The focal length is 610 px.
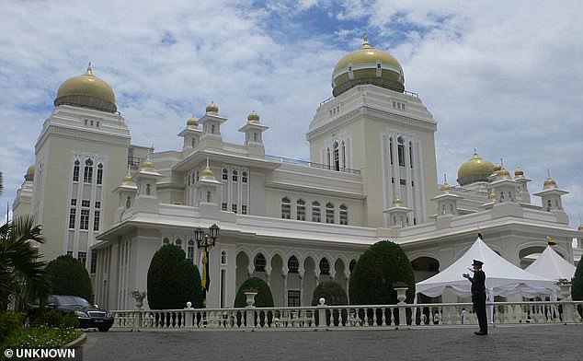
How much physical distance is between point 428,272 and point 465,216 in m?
7.26

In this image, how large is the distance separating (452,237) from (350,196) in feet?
32.0

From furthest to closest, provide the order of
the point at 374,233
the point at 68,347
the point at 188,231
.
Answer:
the point at 374,233 → the point at 188,231 → the point at 68,347

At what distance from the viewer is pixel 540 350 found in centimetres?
921

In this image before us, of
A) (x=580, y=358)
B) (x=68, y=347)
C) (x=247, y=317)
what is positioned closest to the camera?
(x=580, y=358)

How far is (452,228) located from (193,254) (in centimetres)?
1514

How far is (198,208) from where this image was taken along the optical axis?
33.4 meters

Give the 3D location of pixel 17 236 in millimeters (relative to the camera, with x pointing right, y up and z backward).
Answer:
(-5539, -1123, -12336)

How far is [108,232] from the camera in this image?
33875 millimetres

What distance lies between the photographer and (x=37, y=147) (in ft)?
144

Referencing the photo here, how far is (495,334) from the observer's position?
42.4ft

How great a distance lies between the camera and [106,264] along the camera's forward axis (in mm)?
37250

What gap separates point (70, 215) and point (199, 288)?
55.8 feet

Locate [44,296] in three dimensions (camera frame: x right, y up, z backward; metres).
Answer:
(-4.85, -2.27, -12.00)

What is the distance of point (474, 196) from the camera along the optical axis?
164 ft

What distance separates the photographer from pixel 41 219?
3841 centimetres

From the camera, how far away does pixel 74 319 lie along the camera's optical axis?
16.7 metres

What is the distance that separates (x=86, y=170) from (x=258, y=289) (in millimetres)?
19001

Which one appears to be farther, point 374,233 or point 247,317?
point 374,233

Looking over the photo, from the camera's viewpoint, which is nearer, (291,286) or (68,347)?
(68,347)

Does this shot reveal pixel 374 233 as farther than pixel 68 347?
Yes

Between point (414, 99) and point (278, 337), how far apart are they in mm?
36344

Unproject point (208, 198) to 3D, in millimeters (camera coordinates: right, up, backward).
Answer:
(-4658, -1004, -34219)
